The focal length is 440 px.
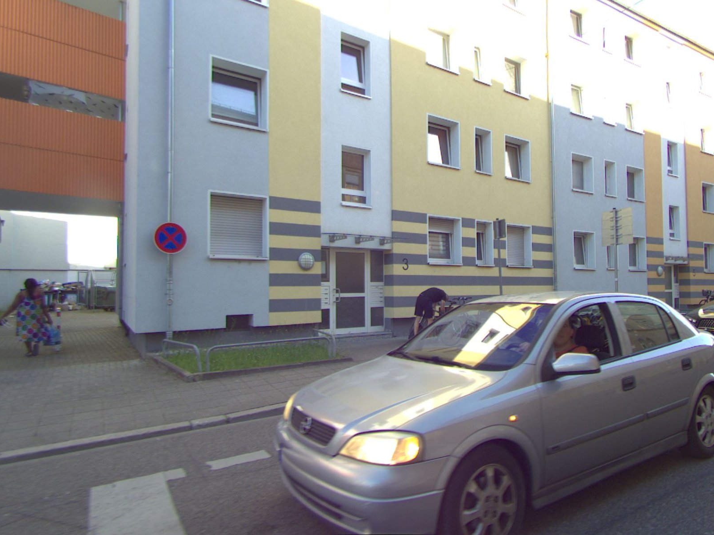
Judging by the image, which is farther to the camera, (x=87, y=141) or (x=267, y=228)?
(x=87, y=141)

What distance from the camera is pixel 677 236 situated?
62.2ft

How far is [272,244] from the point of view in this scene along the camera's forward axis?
32.7 ft

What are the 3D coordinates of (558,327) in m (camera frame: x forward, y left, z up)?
(3.36, -1.60, -0.46)

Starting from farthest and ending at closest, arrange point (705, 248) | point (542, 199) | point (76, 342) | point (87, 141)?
point (705, 248), point (542, 199), point (87, 141), point (76, 342)

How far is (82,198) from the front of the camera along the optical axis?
505 inches

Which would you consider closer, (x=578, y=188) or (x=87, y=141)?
(x=87, y=141)

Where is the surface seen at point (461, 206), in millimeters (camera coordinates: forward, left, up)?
(12901, -3113, 1742)

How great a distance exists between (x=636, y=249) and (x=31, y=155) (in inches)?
820

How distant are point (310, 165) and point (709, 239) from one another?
67.4ft

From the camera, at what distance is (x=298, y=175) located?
10331 mm

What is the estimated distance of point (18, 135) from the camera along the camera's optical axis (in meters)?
11.3

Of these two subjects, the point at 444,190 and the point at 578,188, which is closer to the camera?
the point at 444,190

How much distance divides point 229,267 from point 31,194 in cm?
683

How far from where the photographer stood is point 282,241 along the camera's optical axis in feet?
33.1

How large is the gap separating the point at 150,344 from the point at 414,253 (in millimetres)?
6677

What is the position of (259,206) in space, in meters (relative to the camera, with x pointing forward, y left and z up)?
(10.13, 2.18, 1.33)

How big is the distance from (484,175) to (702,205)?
1483 centimetres

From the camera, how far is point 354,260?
1339cm

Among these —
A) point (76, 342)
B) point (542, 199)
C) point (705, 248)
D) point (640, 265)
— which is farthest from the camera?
point (705, 248)

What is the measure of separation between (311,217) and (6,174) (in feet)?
24.5

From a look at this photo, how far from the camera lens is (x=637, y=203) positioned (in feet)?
57.3

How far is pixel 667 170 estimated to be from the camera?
753 inches
